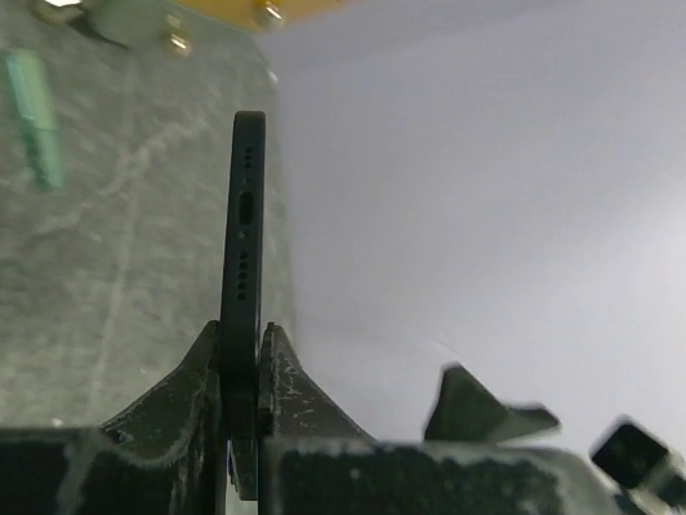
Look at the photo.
- How far into the scene is the spot at [223, 165], counting from the camera?
- around 24.5 inches
- Find the distance between the phone at [246, 231] and the camera.
- around 4.4 inches
- Guess how far the spot at [393, 14] is from the lens.
- around 31.3 inches
